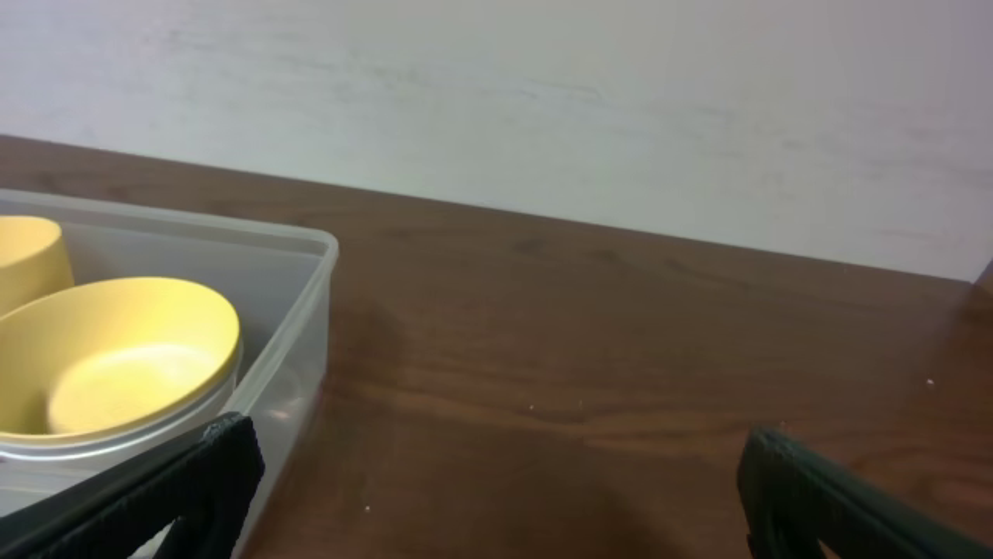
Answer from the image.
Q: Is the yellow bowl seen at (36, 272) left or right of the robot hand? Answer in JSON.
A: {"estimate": "left"}
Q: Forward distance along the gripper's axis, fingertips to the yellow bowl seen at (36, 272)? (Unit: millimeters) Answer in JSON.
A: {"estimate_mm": 172}
